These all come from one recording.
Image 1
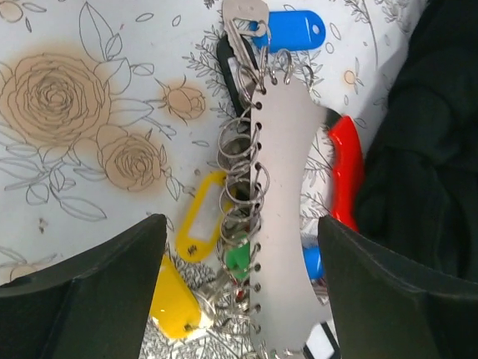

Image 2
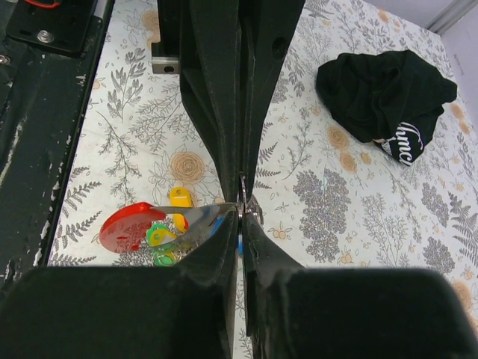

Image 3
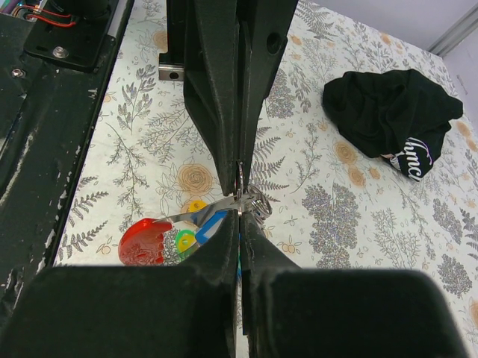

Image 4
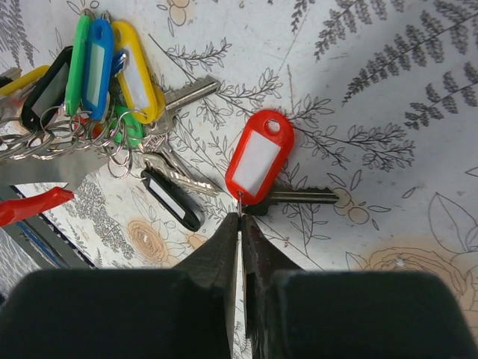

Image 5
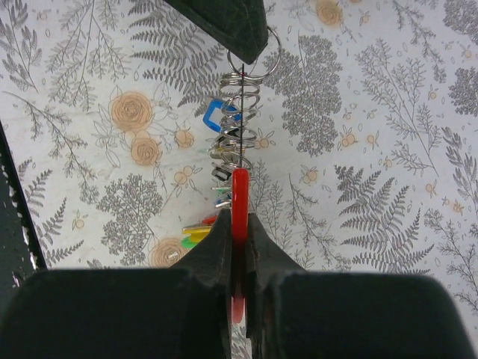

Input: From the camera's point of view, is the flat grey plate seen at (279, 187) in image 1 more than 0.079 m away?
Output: Yep.
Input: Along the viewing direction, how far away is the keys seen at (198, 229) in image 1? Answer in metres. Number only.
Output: 0.168
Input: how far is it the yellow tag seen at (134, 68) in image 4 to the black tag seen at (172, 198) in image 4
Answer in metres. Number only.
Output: 0.070
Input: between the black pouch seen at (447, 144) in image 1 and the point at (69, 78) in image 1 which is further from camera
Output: black pouch seen at (447, 144) in image 1
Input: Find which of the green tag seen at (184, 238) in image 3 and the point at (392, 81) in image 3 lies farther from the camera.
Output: point at (392, 81) in image 3
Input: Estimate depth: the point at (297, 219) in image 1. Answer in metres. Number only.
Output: 0.178
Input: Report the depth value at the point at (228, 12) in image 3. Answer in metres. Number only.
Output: 0.130
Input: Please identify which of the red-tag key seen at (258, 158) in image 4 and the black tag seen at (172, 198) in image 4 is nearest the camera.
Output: red-tag key
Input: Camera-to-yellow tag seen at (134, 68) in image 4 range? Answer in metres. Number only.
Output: 0.141
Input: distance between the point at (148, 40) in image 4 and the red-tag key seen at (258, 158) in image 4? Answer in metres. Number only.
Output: 0.075
